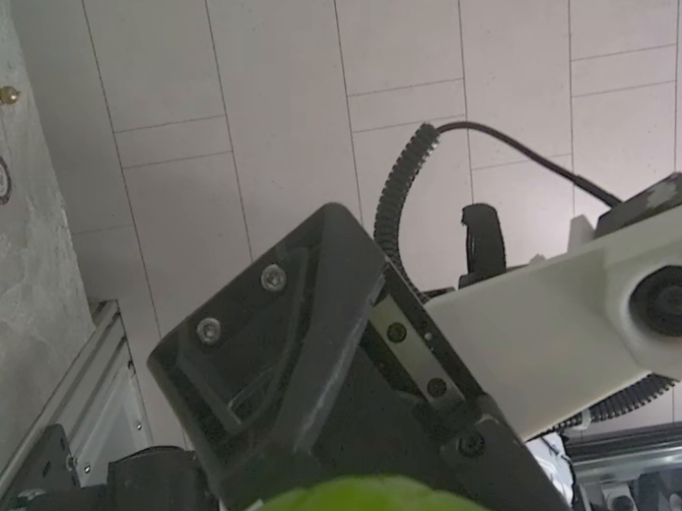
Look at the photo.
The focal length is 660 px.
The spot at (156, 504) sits 45.8 cm from the camera.
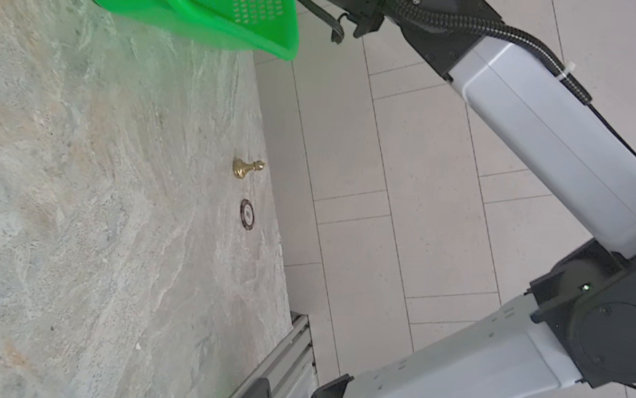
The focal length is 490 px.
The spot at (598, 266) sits 42.6 cm from the camera.
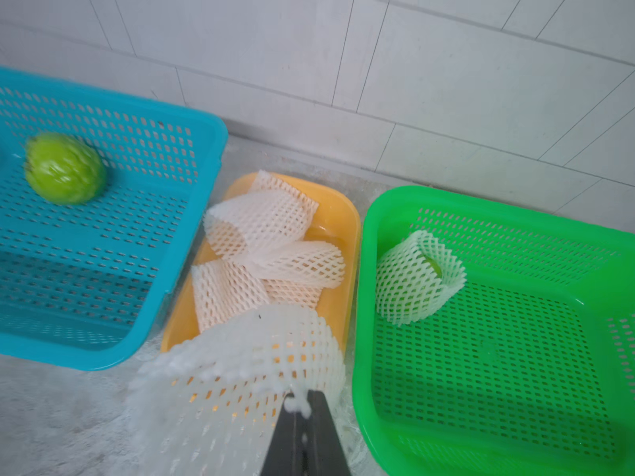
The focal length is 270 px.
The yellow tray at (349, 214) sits 32.6 cm from the camera.
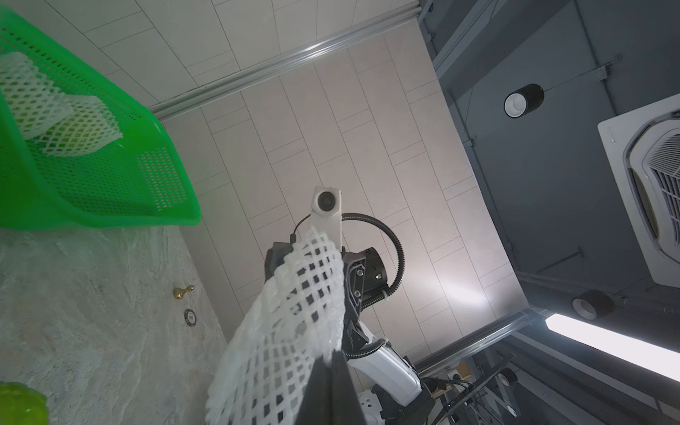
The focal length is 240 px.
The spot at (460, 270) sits 76.4 cm from the camera.
